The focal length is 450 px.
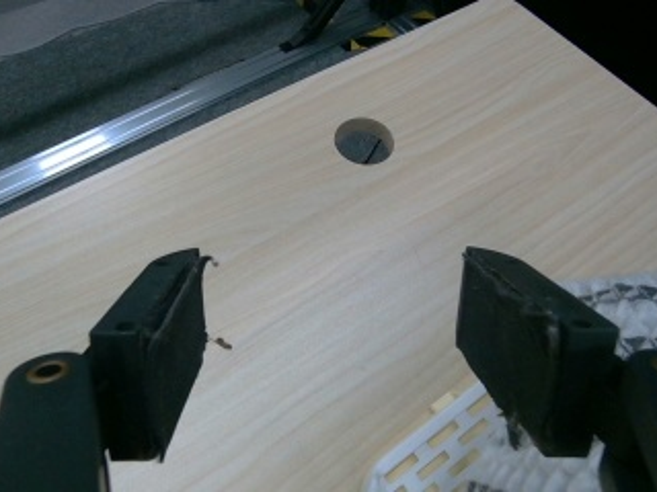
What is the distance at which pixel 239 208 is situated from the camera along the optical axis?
33.1cm

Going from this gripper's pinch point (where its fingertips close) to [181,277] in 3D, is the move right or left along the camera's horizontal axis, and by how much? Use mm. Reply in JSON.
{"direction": "left", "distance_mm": 30}

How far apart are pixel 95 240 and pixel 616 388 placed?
31.9cm

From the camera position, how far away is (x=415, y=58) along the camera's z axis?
421mm

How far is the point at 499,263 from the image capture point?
0.301 ft

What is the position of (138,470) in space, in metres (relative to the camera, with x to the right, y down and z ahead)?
(-0.109, 0.129, 0.247)

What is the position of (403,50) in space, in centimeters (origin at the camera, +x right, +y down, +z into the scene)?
(7.0, -18.5, 42.6)

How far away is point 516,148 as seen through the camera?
0.383 metres

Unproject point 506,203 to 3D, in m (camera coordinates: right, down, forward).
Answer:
(0.137, -0.033, 0.357)

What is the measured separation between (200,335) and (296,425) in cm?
19.6

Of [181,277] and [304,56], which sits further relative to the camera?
[304,56]

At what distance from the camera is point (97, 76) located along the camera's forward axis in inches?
47.11

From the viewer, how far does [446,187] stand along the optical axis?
358 millimetres

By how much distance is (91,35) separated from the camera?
126.0 cm

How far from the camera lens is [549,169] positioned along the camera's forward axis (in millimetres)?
377

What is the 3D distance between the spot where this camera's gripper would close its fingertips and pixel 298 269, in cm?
20.2

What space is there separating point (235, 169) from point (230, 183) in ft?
0.045

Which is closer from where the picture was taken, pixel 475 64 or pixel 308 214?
pixel 308 214

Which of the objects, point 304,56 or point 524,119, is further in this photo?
point 304,56

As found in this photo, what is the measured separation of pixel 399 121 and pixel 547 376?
0.339 metres

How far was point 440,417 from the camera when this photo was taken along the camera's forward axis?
266 mm

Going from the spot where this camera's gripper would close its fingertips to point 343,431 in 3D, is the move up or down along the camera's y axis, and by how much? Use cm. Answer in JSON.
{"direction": "down", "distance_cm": 10.5}

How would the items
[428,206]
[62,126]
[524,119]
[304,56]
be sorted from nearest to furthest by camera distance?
[428,206] < [524,119] < [62,126] < [304,56]

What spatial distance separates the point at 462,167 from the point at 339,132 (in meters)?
0.105

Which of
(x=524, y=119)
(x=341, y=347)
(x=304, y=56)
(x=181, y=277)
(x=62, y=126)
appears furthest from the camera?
(x=304, y=56)

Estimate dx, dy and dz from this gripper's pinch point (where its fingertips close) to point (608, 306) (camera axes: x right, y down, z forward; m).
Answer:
(0.118, 0.018, 0.084)

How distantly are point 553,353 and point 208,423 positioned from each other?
0.783ft
